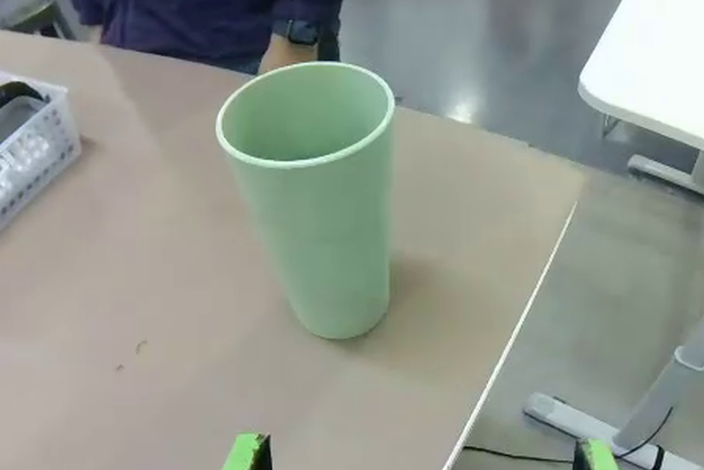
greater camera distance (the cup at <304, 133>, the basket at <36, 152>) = The basket
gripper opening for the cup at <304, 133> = 7.4 centimetres
